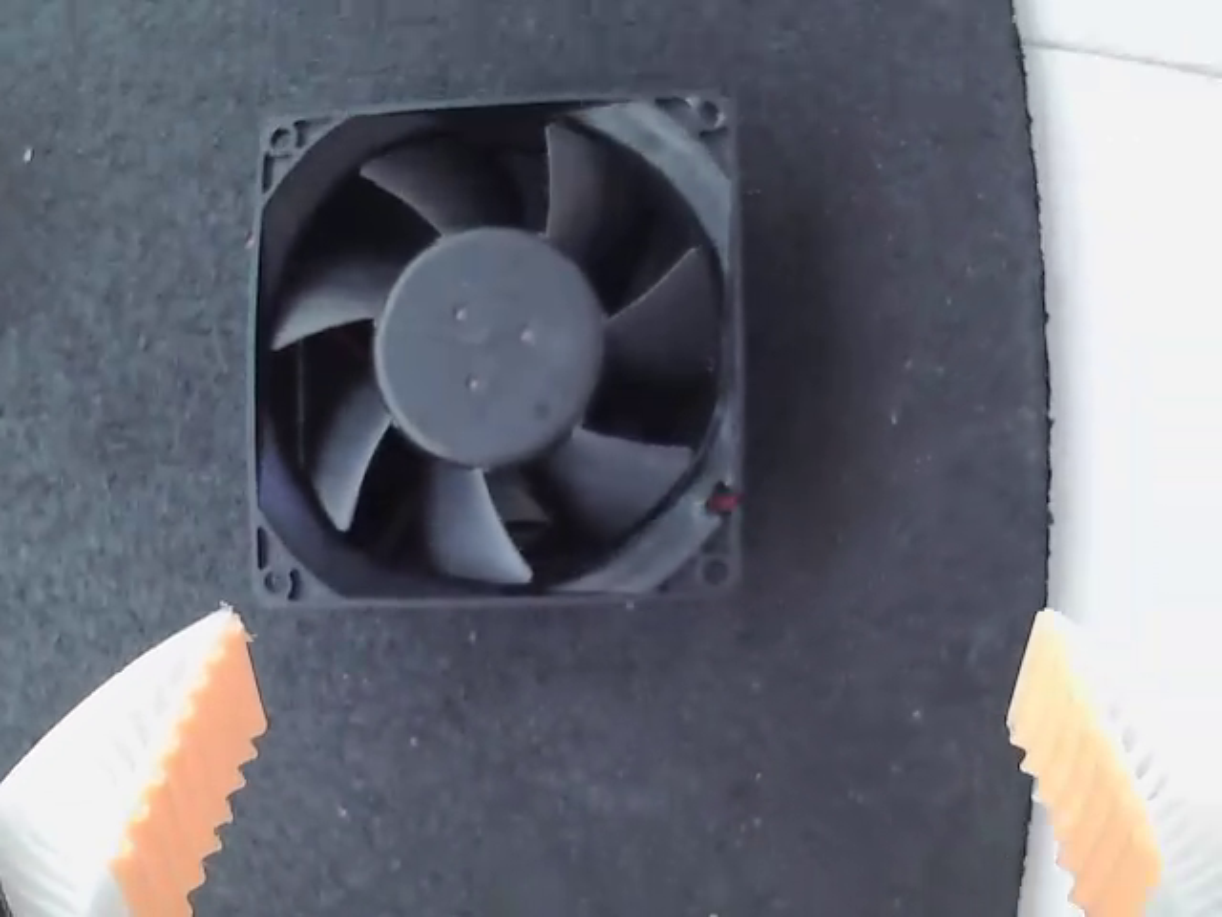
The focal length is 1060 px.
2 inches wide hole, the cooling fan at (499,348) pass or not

no

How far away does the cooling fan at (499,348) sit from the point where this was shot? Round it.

8 inches

